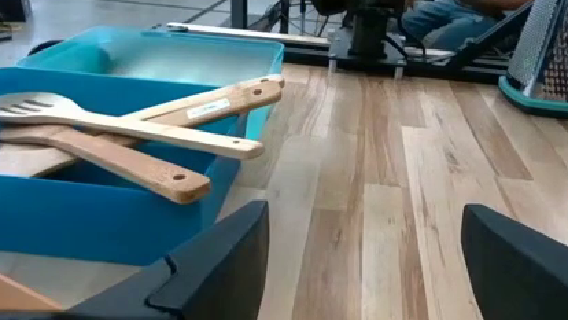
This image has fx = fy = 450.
The blue tray at pixel <50, 212> sits 31.3 centimeters from the camera.
Along the camera's viewing axis, the surface at <495, 269> is 8.4 centimeters out.
The surface at <552, 25> sits 55.0 centimeters from the camera.
Between the surface at <318, 41> and the surface at <43, 142>, the object deeper in the scene is the surface at <318, 41>.
In this image, the depth of the surface at <191, 282> is roughly 6.9 centimeters.
